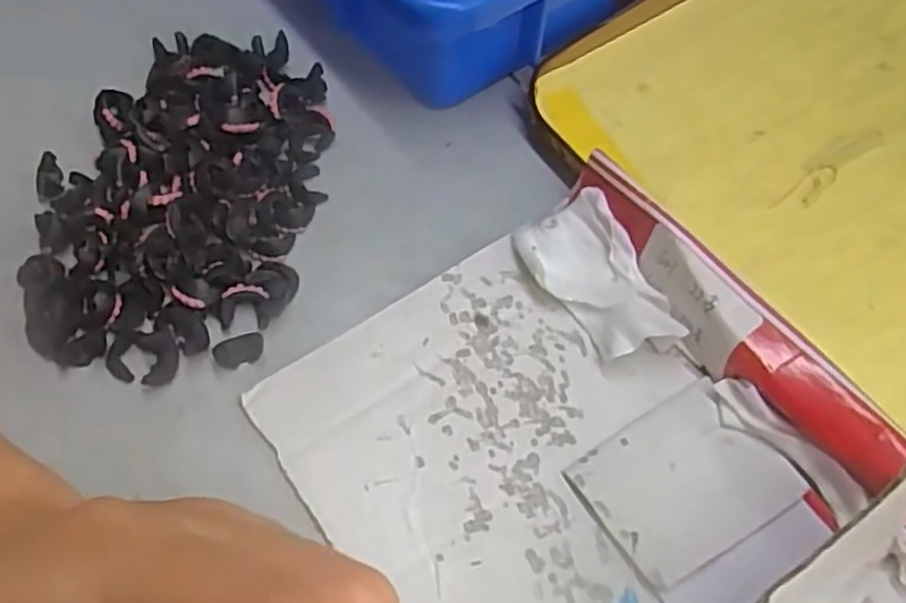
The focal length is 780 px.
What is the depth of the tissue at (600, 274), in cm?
23.8
